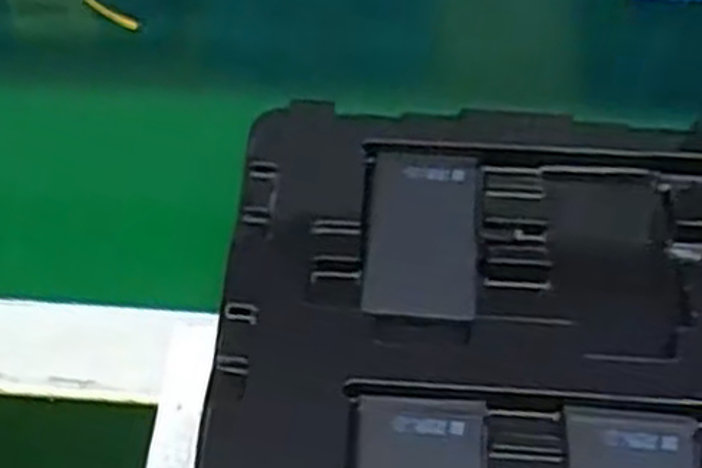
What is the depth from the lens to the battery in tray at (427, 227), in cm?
41.4
